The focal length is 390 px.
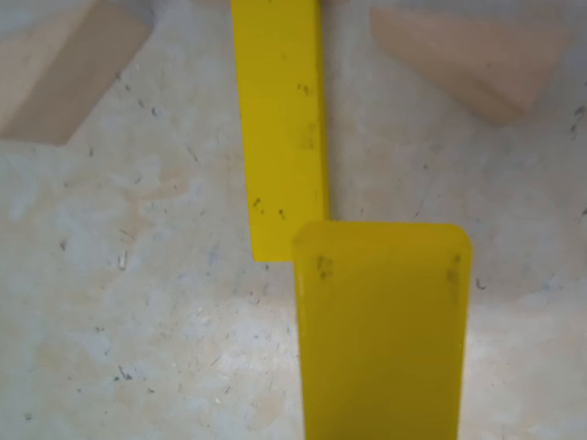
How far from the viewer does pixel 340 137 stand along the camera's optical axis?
158 mm

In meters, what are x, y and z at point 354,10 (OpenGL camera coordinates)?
(0.024, 0.074, -0.151)

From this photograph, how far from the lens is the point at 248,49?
14.9cm

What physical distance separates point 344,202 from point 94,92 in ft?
0.335

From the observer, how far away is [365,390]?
2.57 inches

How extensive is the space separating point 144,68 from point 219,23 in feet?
0.112

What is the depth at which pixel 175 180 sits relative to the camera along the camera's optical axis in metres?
0.176

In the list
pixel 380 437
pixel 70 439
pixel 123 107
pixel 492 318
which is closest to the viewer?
pixel 380 437

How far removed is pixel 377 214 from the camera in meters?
0.157

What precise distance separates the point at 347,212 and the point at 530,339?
9.5 centimetres

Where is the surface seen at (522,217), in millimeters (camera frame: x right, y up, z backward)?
(93, 1, -142)

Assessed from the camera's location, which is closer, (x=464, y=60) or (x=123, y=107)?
(x=464, y=60)

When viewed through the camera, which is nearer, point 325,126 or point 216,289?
point 325,126

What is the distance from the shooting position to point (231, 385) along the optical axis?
0.600ft

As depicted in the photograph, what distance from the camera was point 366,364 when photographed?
0.064 meters

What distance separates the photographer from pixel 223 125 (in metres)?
0.169

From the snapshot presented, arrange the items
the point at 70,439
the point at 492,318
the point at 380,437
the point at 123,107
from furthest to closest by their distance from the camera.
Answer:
the point at 70,439 → the point at 123,107 → the point at 492,318 → the point at 380,437

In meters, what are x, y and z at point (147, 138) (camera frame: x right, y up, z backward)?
(-0.056, 0.030, -0.177)

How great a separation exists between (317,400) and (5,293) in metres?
0.185

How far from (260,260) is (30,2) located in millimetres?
128

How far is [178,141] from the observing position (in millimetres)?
174

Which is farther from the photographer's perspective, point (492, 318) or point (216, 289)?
point (216, 289)

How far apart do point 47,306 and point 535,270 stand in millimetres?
214
